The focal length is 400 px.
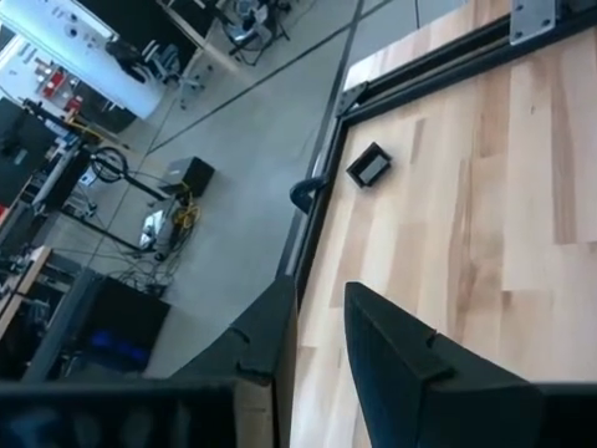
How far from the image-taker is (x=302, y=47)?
3354 millimetres

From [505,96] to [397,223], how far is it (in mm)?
206

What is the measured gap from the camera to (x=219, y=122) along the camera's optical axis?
3.871 meters

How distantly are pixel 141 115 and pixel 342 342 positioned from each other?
18.851ft

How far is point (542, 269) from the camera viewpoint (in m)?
0.377

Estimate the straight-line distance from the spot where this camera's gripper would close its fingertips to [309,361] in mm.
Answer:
435

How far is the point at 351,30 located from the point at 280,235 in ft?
5.391

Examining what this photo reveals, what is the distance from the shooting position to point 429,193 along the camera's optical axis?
1.698 ft

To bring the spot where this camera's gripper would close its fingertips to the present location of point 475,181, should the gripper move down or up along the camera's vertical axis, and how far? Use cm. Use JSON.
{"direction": "up", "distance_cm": 7.0}

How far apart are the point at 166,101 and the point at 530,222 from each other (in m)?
5.746

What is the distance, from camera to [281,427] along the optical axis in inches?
3.20

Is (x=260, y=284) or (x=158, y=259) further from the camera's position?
(x=158, y=259)

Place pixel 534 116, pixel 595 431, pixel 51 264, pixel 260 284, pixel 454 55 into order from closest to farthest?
pixel 595 431, pixel 534 116, pixel 454 55, pixel 260 284, pixel 51 264

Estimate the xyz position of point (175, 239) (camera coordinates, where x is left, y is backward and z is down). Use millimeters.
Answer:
(992, -3217, 126)

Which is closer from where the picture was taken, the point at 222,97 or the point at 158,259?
the point at 158,259

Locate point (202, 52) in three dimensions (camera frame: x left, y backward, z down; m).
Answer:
(1.234, -5.096, -2.181)

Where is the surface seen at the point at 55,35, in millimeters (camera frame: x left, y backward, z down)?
(2937, -4728, -2274)

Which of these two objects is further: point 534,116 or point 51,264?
point 51,264

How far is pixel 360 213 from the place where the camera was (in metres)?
0.588

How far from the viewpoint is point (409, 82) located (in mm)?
646

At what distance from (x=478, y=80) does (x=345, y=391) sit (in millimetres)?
444

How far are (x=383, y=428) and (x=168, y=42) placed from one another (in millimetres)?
5511

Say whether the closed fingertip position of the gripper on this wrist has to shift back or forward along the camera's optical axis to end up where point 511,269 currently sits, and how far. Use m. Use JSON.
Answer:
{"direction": "forward", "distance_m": 0.287}

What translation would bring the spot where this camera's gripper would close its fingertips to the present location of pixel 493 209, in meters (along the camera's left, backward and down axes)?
(-0.205, -0.334, -0.036)

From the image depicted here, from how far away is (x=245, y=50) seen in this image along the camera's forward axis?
14.430 ft

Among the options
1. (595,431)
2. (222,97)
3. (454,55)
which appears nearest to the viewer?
(595,431)

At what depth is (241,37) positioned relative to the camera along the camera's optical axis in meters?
3.940
